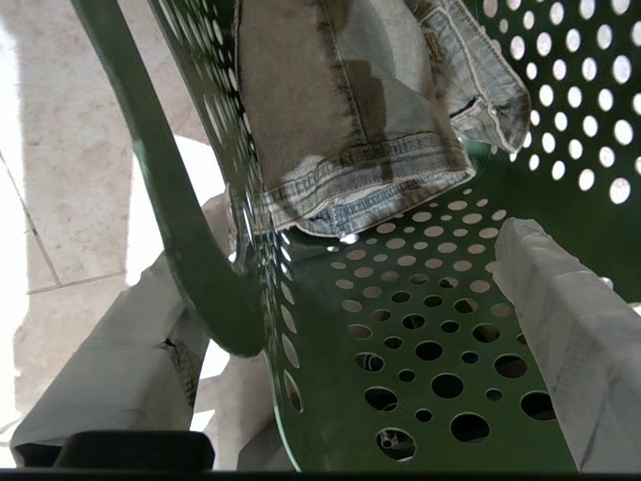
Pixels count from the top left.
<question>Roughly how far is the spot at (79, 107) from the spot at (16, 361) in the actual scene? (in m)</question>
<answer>Approximately 0.290 metres.</answer>
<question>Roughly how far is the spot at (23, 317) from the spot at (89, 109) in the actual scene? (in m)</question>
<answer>Approximately 0.236 metres.</answer>
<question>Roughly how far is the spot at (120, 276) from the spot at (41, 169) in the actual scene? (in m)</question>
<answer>Approximately 0.130 metres.</answer>
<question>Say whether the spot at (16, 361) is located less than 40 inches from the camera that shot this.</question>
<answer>yes</answer>
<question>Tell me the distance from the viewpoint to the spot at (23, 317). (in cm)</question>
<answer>Maybe 47.5 centimetres.</answer>
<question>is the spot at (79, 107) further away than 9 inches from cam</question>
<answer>yes</answer>
